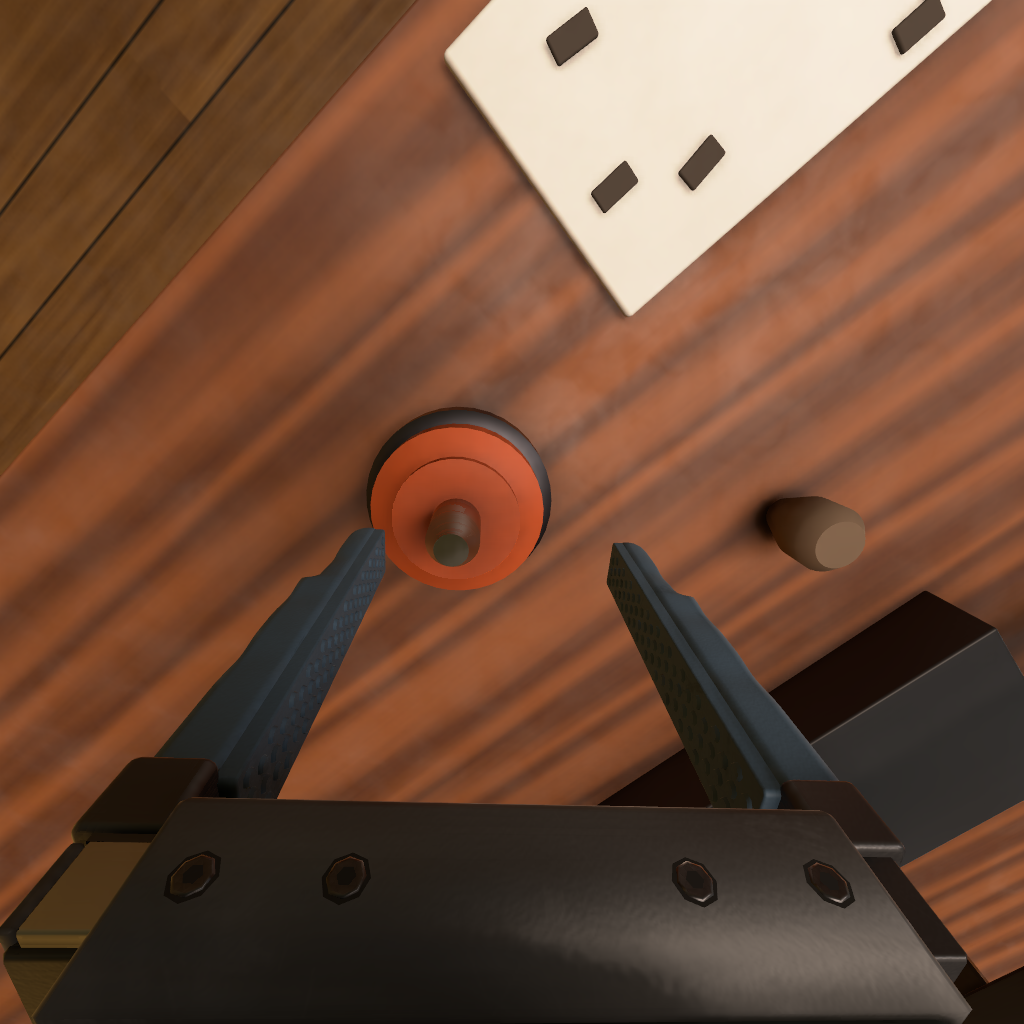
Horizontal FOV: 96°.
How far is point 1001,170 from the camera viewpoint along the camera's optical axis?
0.809 ft

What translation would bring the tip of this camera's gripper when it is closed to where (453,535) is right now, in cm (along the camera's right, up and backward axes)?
(-2.2, 0.6, -3.9)

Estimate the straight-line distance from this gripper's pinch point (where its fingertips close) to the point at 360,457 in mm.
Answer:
150

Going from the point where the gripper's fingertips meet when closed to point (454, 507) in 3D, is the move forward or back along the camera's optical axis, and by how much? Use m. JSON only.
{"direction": "forward", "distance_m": 0.059}

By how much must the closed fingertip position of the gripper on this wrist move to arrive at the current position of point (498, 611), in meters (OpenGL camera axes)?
(-0.005, -0.053, -0.151)

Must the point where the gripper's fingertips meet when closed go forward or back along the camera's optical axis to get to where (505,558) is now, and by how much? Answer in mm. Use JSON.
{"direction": "forward", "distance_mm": 94}

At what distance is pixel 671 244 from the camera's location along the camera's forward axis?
243mm

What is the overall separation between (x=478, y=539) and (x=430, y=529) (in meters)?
0.023

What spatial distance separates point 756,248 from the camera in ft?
0.830

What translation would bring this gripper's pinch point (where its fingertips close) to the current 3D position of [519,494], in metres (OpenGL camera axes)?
(0.009, 0.026, -0.082)

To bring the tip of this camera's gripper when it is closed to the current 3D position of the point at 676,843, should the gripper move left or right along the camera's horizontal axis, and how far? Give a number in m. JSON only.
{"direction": "right", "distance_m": 0.024}

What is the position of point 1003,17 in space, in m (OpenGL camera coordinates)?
(0.240, 0.242, -0.225)

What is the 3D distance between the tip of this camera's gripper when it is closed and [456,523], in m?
0.051

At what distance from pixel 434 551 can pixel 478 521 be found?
1.26 inches

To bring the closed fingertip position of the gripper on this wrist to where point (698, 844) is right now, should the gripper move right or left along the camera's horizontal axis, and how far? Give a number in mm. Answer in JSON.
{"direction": "right", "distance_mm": 26}

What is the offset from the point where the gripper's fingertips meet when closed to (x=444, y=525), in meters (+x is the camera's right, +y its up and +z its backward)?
(-0.026, 0.010, -0.045)

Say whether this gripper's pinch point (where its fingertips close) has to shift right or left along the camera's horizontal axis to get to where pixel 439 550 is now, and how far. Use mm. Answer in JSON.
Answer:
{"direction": "left", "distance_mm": 28}

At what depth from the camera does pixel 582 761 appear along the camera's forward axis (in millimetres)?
366

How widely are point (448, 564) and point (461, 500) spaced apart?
0.041 metres

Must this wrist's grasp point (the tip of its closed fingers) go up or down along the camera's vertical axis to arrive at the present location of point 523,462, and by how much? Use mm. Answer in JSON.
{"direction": "up", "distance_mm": 43}
